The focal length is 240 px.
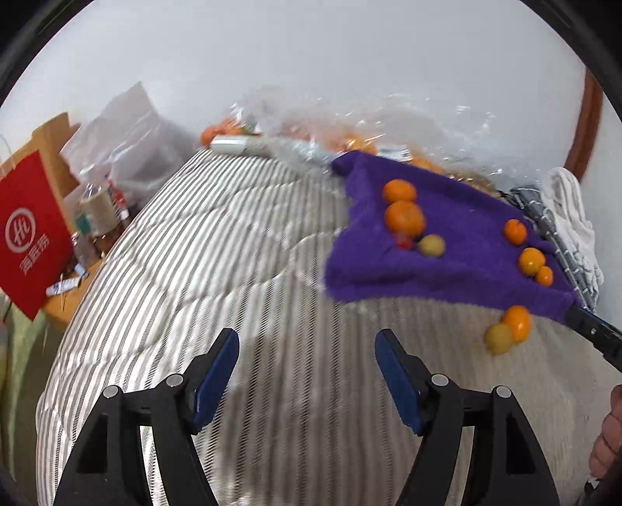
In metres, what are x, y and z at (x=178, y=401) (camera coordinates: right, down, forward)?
(-0.043, 0.044, 0.063)

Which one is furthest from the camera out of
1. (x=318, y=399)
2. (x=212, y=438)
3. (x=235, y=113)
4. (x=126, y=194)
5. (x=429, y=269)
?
(x=126, y=194)

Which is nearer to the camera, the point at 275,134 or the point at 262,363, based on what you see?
the point at 262,363

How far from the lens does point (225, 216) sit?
0.729 ft

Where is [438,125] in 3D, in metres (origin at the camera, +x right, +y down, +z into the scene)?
(0.244, -0.272, 0.338)

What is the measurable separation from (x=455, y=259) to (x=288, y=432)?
0.221 m

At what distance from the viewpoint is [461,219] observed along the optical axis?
0.913 feet

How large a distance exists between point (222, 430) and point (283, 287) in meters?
0.105

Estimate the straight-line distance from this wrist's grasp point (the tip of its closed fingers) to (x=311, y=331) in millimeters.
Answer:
21

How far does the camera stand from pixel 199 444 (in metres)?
0.091

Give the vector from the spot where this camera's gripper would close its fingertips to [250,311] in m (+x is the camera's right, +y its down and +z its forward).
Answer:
(-0.038, -0.007, 0.024)

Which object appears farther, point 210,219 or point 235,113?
point 235,113

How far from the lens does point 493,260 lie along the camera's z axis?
229mm

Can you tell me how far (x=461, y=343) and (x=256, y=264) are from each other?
0.175m

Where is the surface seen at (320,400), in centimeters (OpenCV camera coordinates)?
(0.7, 7.3, 12.0)

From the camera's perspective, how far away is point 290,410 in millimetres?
115

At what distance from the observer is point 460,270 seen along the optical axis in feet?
0.518

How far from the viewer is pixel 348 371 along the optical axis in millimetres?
135

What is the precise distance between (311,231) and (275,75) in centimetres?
34.7

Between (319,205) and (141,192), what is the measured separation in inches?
13.04

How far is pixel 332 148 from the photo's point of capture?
30.1 centimetres

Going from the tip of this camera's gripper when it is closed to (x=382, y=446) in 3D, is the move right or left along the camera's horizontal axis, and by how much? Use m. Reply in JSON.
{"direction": "right", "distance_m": 0.042}

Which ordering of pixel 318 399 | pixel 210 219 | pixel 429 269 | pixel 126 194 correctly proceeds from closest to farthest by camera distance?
pixel 318 399 < pixel 429 269 < pixel 210 219 < pixel 126 194

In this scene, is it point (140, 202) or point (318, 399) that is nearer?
point (318, 399)

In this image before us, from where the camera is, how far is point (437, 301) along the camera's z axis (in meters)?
0.181

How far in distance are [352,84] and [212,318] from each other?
44.2 centimetres

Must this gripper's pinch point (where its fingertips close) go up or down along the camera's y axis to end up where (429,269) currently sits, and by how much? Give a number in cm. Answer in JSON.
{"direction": "up", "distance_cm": 3.5}
